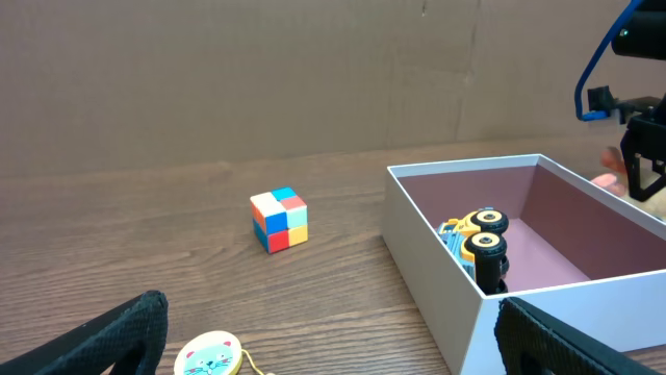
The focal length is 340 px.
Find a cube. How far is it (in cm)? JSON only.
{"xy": [278, 206], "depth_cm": 37.1}
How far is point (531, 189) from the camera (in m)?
0.411
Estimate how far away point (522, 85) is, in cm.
64.1
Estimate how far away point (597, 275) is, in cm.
33.6
